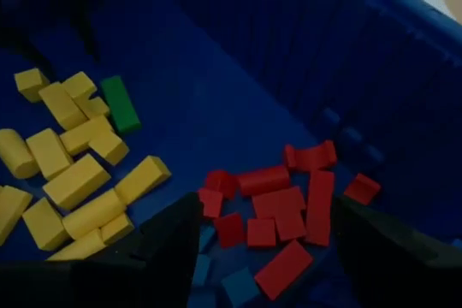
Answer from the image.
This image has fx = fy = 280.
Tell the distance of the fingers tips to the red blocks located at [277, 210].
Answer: about 22.7 centimeters
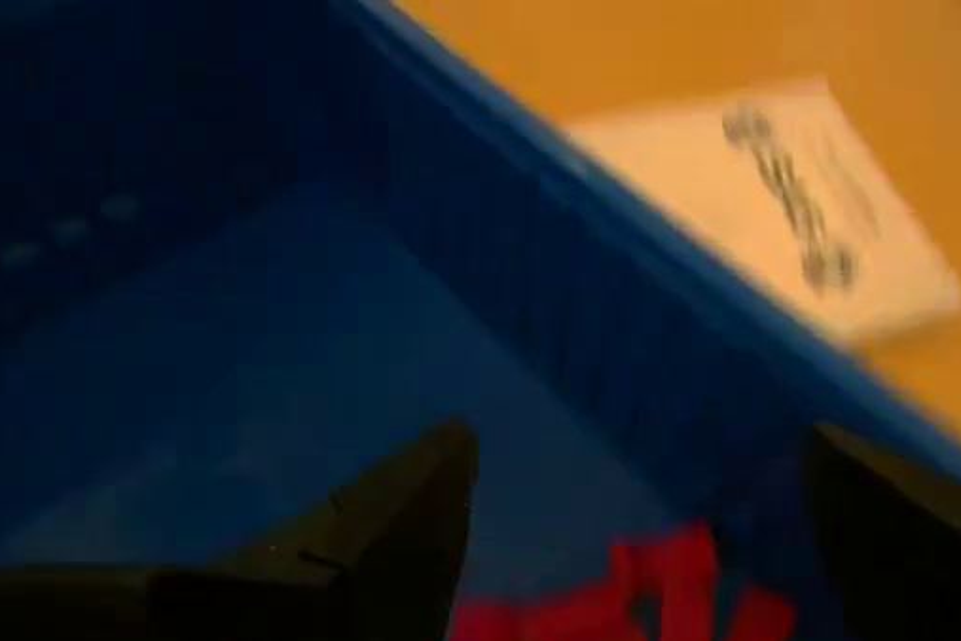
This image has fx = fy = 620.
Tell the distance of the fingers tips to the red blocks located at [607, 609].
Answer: about 27.6 centimeters
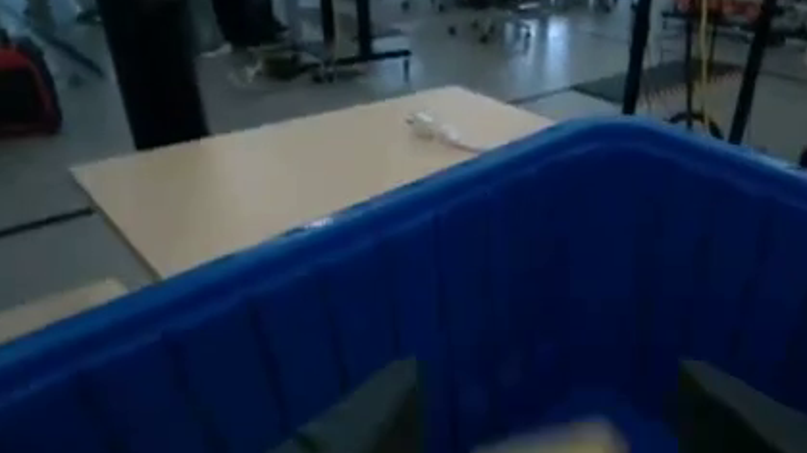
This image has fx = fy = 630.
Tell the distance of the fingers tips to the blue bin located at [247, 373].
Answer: about 19.4 centimeters
